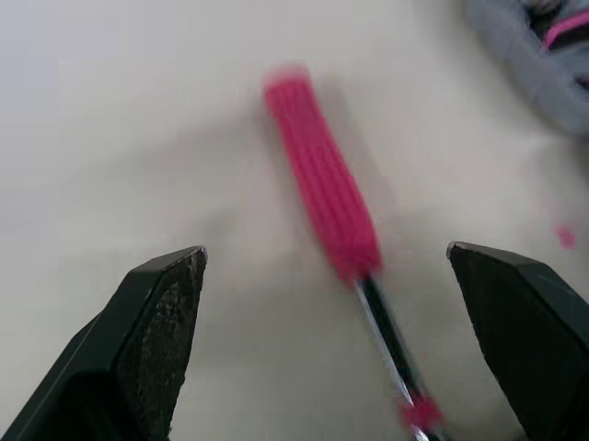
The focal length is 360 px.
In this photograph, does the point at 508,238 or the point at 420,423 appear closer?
the point at 420,423

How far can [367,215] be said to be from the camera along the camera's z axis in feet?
0.430

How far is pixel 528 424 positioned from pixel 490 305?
23 millimetres

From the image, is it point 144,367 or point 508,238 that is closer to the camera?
point 144,367

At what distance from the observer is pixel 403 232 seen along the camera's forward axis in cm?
13.0

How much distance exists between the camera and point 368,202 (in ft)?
0.445

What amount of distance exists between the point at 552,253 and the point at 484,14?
110 mm

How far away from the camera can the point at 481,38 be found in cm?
16.7

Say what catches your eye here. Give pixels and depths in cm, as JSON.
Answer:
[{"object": "handle", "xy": [322, 175], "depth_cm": 13.6}]

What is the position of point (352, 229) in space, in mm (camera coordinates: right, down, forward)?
(19, 2, 128)

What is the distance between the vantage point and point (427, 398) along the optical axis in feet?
0.339

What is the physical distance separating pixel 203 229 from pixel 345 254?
5.3 centimetres

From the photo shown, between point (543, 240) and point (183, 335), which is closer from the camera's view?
point (183, 335)

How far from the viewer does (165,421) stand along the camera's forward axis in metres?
0.069

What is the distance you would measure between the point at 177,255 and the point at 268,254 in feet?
0.148

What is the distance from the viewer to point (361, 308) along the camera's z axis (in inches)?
4.71

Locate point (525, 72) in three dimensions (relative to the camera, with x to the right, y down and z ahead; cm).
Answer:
(9.4, -6.3, 14.7)

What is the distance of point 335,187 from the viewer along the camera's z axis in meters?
0.134
